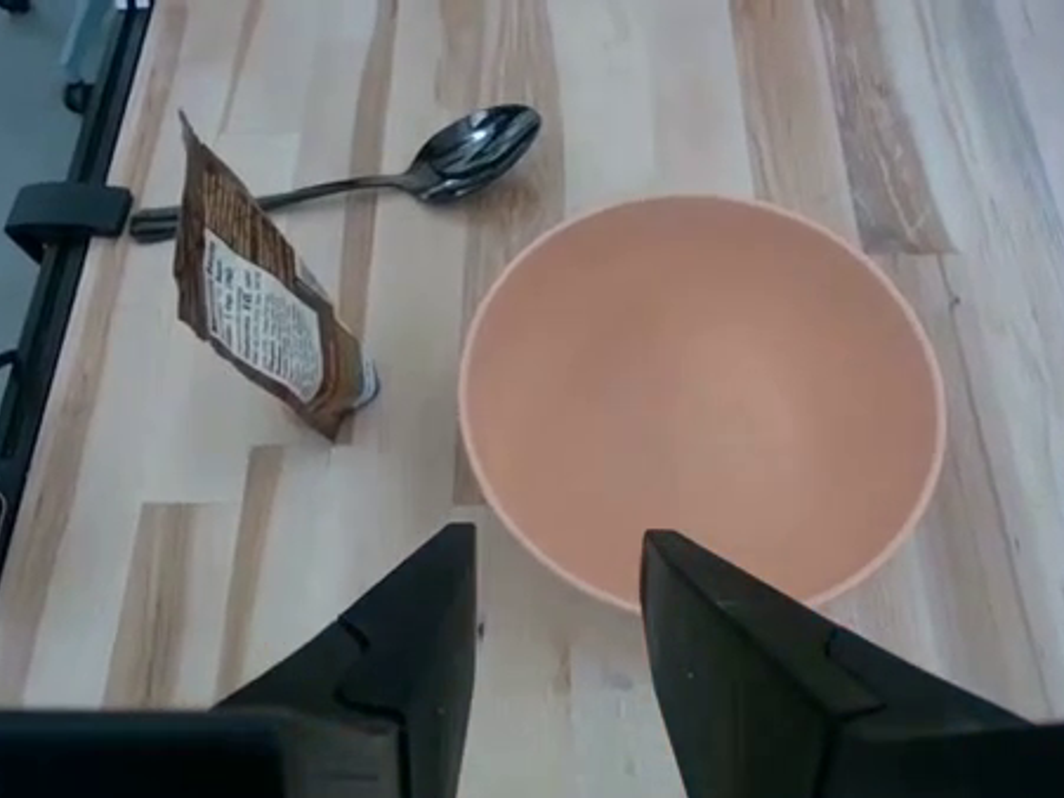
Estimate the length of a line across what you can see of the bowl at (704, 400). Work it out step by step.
True size ≈ 14.8 cm
Opposite edges: (461, 410), (942, 392)
Size in the image = √((942 − 461)² + (410 − 392)²) = 481 px
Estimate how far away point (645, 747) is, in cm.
27.0
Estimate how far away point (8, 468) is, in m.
0.329
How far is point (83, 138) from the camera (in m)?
0.402
